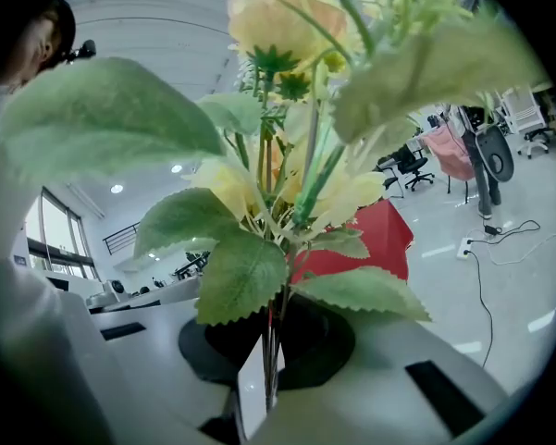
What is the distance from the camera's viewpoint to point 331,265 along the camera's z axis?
16.89 inches

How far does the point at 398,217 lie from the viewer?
1.904 ft

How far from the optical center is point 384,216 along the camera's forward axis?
510mm

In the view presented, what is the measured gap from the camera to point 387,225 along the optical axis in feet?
1.48

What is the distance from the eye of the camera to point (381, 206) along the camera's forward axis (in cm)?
60.4

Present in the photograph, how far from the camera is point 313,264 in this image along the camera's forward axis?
1.675 ft

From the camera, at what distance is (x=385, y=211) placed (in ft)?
1.78

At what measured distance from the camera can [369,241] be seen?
42.8cm
